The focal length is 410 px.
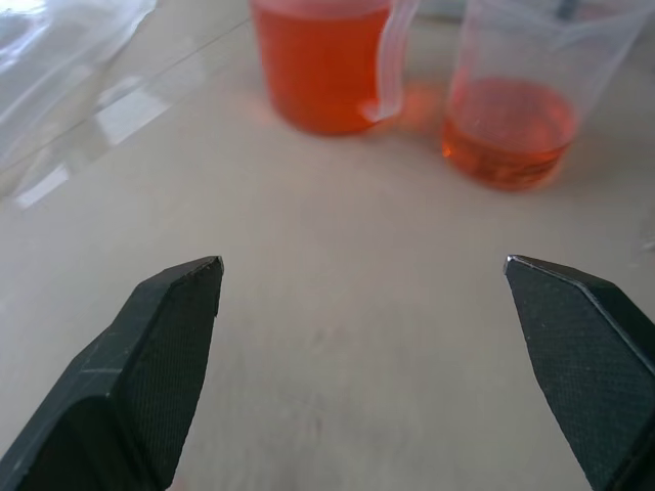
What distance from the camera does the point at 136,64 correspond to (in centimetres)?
28.1

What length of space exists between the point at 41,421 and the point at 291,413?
3.75 inches

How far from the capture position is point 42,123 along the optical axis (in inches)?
9.84

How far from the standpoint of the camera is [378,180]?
0.668 ft

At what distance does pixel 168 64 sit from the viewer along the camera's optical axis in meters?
0.279

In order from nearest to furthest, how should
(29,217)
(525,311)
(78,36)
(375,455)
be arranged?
(525,311) < (375,455) < (29,217) < (78,36)

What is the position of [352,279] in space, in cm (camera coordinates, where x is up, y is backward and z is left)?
(-1.4, -17.0, -1.0)

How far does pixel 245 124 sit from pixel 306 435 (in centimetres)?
17.2

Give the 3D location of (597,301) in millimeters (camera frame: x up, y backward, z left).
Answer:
(-10, -69, -46)

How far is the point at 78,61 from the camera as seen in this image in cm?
28.6

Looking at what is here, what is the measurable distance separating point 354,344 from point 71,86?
0.259 meters

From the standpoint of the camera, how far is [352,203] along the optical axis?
0.643ft

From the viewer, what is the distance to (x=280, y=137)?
226 mm

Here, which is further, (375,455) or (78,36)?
(78,36)

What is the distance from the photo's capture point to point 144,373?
0.062 metres

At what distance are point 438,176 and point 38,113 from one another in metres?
0.249

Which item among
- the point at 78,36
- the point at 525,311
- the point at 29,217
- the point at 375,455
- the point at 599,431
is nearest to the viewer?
the point at 599,431

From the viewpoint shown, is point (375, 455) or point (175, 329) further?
point (375, 455)

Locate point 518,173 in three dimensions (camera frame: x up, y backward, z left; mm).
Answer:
(35, -200, -94)

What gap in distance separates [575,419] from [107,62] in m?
0.331

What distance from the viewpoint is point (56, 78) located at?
0.905 feet

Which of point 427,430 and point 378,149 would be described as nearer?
point 427,430

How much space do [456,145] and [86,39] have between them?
28.3 centimetres
